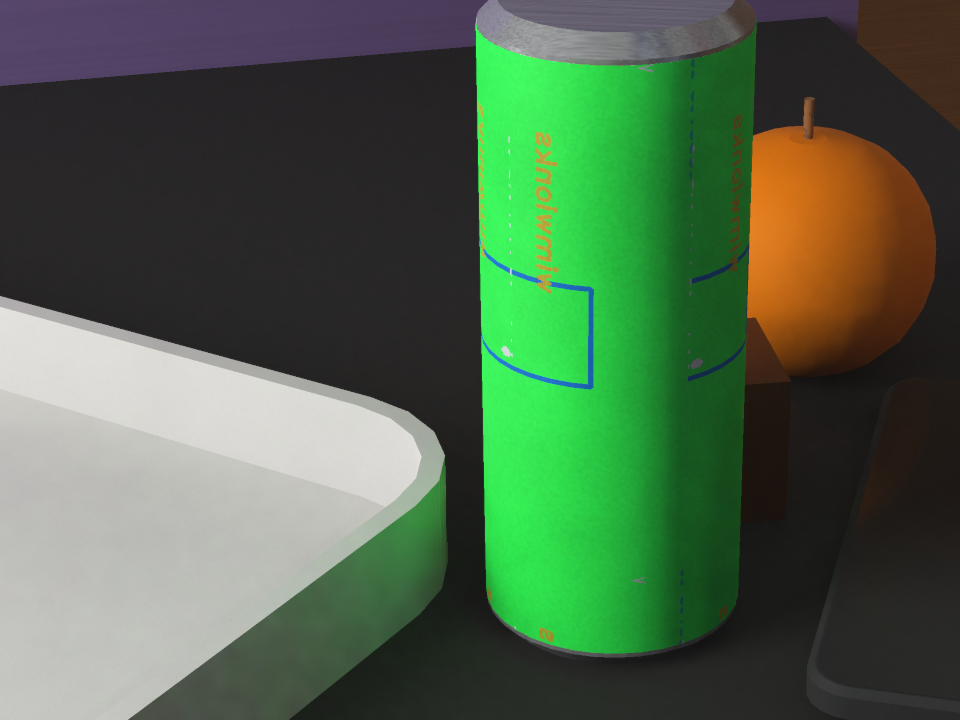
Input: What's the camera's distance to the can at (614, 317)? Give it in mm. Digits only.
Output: 461
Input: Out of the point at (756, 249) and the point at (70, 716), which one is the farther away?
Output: point at (756, 249)
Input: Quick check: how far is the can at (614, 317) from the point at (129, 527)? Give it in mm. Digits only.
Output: 143
